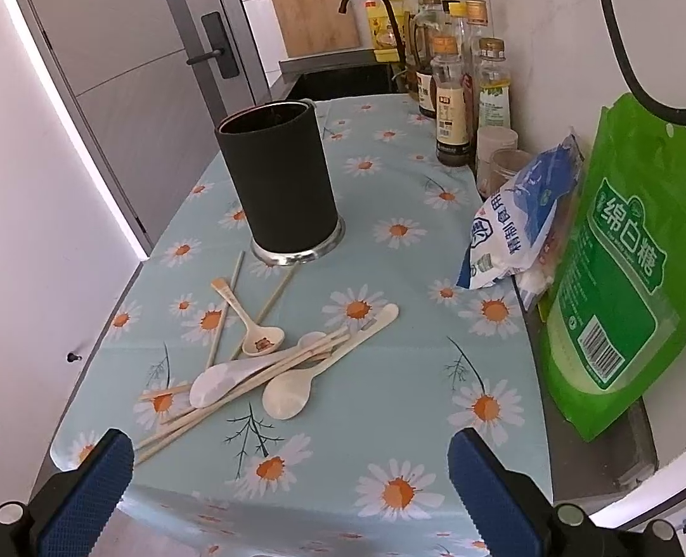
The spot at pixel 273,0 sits 107.4 centimetres from the camera.
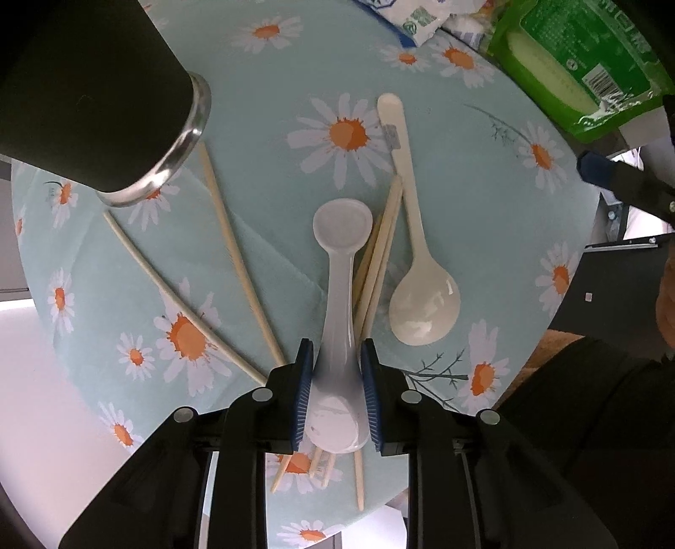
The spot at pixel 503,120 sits 14.2 centimetres from the camera.
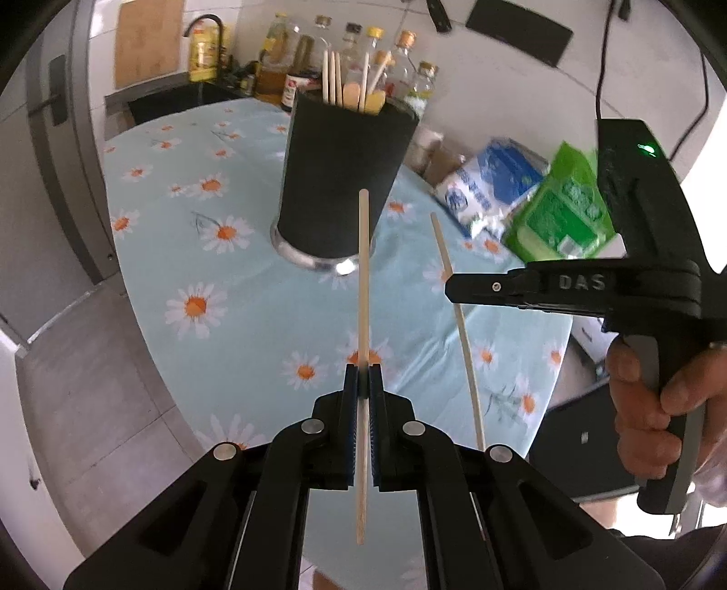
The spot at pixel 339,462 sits 6.9 centimetres from the camera.
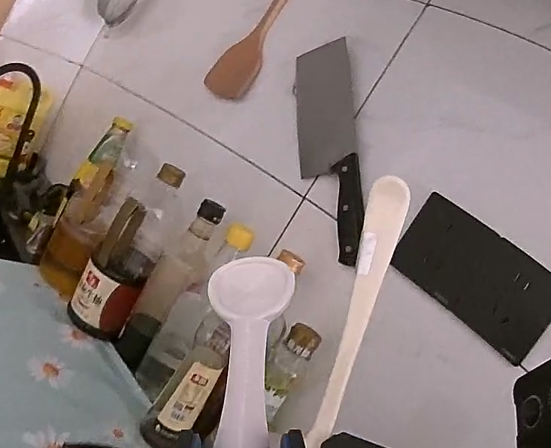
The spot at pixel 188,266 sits 57.1 centimetres from the camera.
